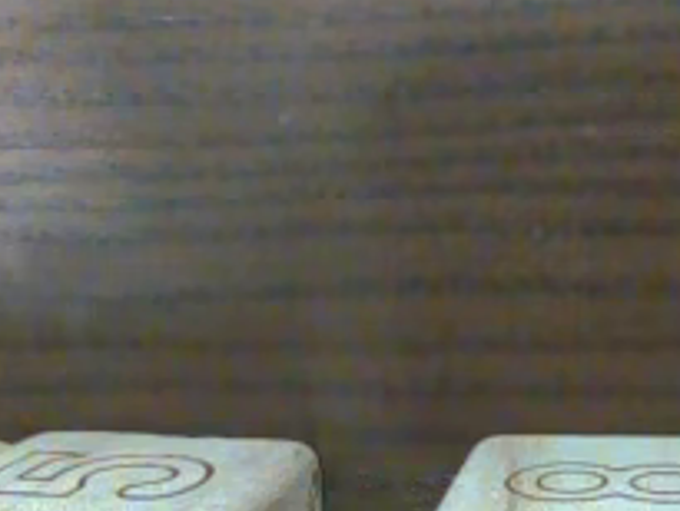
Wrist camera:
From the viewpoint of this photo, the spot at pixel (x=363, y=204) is 11 cm away.
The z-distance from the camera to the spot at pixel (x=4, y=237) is 12 cm.
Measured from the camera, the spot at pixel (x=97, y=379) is 12 cm away.
